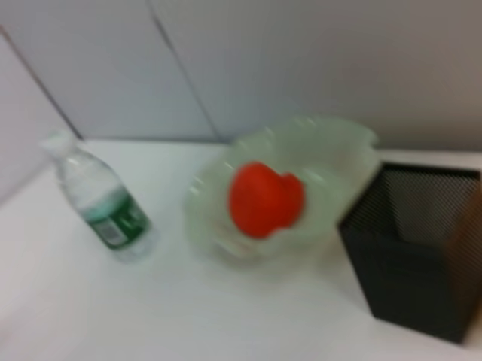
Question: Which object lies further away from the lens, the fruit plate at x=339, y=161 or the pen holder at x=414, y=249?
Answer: the fruit plate

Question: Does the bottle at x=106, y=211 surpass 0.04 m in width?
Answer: yes

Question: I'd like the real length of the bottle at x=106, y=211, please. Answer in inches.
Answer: around 6.8 in

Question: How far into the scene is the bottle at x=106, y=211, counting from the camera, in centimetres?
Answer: around 51.0 cm

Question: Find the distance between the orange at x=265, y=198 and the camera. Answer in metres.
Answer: around 0.462 m

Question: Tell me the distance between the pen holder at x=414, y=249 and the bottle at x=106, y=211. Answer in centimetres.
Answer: around 34.7 cm

